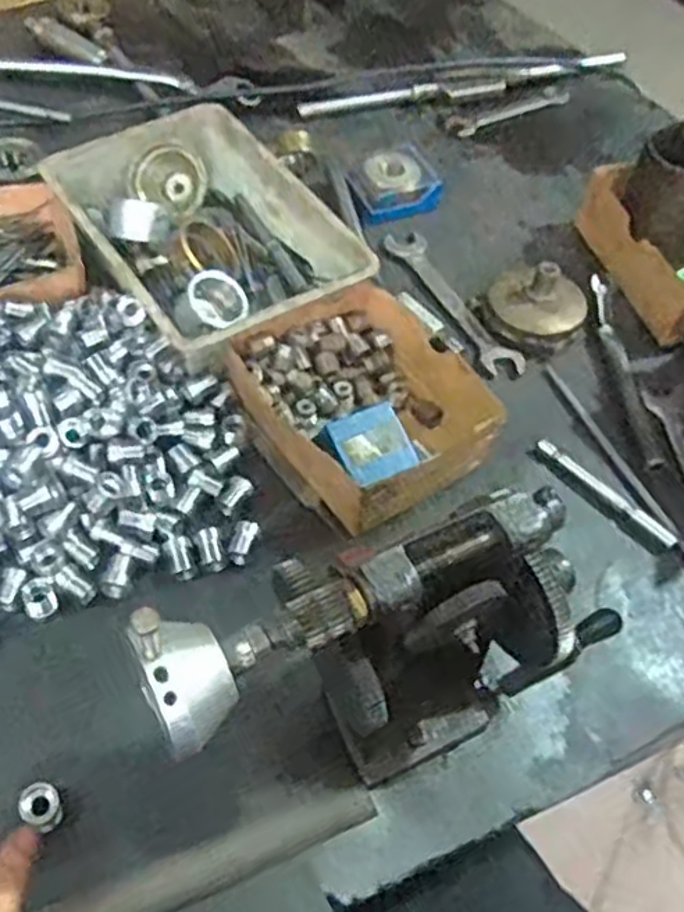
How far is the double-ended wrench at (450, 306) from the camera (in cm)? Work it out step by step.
Edges: (392, 235), (516, 379)
True size parallel to the image plane ≈ 15.7 cm
Apparent size = √((516 − 392)² + (379 − 235)²) = 190 px
Focal length ≈ 830 px
Distance from the camera = focal length × true size / apparent size = 830 × 15.7 / 190 = 68.6 cm
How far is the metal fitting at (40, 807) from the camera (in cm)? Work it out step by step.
Edges: (40, 781), (40, 833)
True size parallel to the image plane ≈ 2.8 cm
Apparent size = 833 − 781 = 52 px
Distance from the camera = focal length × true size / apparent size = 830 × 2.8 / 52 = 44.7 cm
